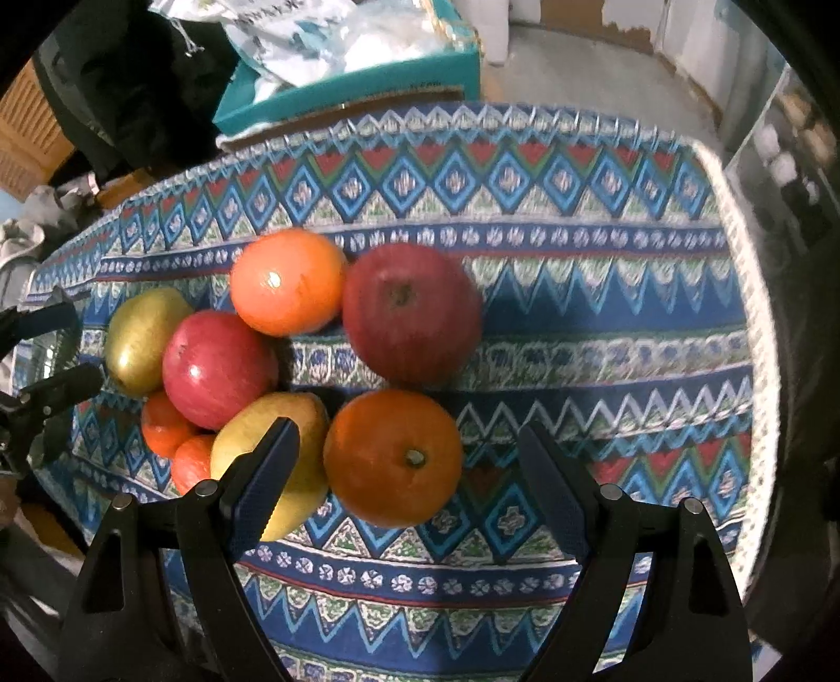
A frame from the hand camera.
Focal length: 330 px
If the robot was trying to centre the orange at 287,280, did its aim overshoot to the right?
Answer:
Yes.
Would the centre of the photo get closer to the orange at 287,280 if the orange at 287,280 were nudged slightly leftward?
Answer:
No.
